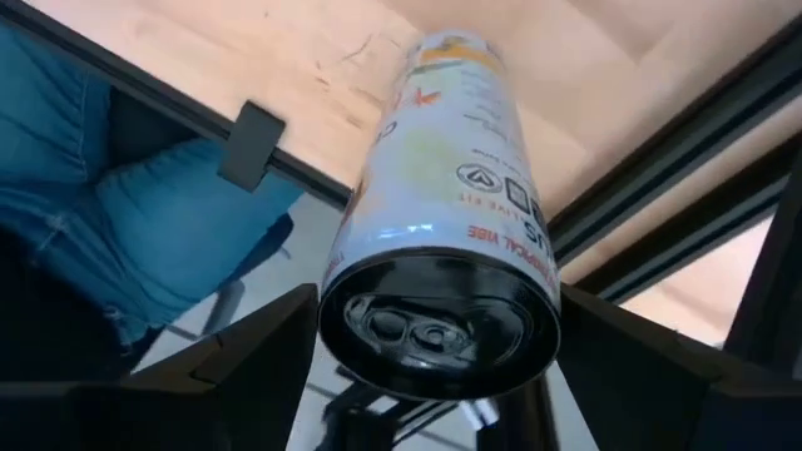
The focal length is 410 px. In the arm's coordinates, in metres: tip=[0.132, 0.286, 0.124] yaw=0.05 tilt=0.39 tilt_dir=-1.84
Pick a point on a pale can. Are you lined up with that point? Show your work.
Pale can: pixel (441, 251)
Going straight down, the gripper lands at: (435, 296)
Offset right in the image ≈ 0.000 m
Offset up in the image ≈ 0.026 m
Image right, in the arm's axes = (cos(yaw), sin(yaw)) = (cos(0.05), sin(0.05)) = (0.999, 0.050)
Image up, in the arm's axes = (-sin(yaw), cos(yaw)) = (-0.050, 0.999)
Move = offset right × image right + offset up × image up = 0.000 × (0.999, 0.050) + 0.026 × (-0.050, 0.999) = (-0.001, 0.026) m
Target = tip + move = (0.132, 0.286) + (-0.001, 0.026) = (0.131, 0.312) m
Distance to move = √((-0.001)² + 0.026²) = 0.026 m
Lined up (within 0.02 m)? 0.026 ≥ 0.02, so no
